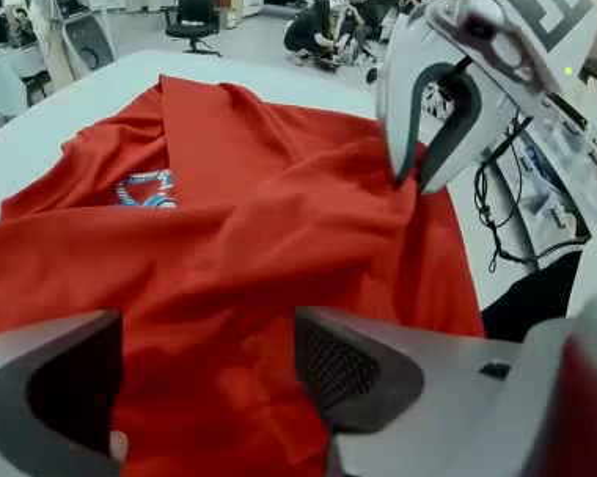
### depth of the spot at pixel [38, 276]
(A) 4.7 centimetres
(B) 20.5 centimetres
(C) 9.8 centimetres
(C)

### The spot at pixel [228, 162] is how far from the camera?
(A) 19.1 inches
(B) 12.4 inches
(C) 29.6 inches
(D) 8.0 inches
(D)

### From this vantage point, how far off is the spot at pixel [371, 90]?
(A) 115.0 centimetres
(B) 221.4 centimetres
(B)

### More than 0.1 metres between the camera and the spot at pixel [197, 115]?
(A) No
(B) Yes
(B)

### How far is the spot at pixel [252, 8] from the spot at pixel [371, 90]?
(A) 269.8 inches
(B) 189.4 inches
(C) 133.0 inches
(B)

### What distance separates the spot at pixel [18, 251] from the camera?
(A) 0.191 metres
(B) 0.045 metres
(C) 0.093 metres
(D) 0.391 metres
(C)

